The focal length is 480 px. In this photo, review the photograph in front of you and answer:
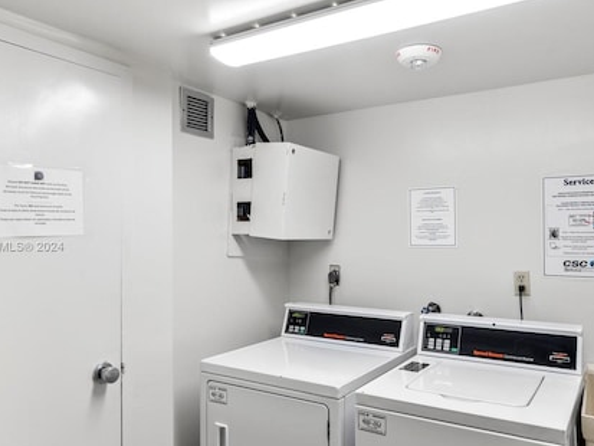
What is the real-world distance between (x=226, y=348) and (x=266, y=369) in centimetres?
60

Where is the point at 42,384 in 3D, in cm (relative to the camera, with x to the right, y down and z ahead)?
(-91, 58, 177)

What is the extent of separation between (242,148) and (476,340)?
5.06ft

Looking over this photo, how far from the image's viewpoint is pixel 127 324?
2.05 metres

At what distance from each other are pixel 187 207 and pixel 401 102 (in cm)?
129

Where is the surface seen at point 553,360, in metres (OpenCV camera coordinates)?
(1.06, 0.57, 1.87)

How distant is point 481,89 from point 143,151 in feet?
5.42

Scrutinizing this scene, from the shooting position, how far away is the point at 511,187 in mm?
2300

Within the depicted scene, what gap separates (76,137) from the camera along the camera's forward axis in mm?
1926

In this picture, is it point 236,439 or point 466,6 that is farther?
point 236,439

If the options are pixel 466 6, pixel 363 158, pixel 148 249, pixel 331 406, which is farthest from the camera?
pixel 363 158

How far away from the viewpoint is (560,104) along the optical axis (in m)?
2.19

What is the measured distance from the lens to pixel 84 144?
195 cm

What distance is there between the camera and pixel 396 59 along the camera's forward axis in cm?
199

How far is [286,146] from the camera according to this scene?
252cm

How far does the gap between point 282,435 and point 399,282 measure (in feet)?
3.62

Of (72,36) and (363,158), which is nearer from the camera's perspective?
(72,36)

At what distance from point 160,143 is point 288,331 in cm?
119

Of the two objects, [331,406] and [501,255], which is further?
[501,255]

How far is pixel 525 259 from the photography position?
224 cm

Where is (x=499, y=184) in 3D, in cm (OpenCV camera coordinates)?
(102, -19, 233)

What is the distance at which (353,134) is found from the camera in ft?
9.30

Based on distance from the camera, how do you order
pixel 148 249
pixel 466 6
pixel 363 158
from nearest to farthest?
pixel 466 6 → pixel 148 249 → pixel 363 158
